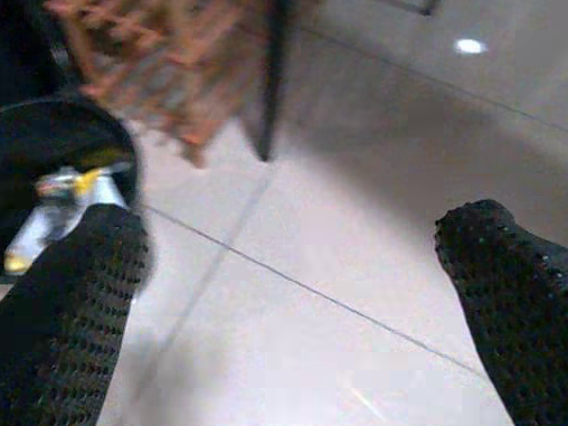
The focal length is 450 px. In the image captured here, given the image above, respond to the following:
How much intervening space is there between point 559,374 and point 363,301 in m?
0.677

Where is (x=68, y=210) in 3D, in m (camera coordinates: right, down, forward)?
(-0.294, -0.003, 0.605)

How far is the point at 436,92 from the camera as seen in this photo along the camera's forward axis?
3.036ft

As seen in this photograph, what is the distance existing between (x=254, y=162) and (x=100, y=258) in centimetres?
75.9

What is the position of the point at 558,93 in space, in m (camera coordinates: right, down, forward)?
(0.569, -0.249, 0.944)

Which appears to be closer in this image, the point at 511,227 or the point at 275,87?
the point at 511,227

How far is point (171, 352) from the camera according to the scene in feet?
2.212

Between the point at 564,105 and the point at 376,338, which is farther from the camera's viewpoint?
the point at 564,105

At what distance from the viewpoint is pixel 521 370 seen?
0.245ft

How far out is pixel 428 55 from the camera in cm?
97.0

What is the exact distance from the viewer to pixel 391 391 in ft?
2.207

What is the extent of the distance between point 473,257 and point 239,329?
64.0cm

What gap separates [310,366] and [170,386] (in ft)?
0.668

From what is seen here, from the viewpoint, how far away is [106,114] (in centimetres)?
55.0

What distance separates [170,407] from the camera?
641 millimetres

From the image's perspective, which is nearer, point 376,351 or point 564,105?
point 376,351

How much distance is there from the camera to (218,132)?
0.849 m
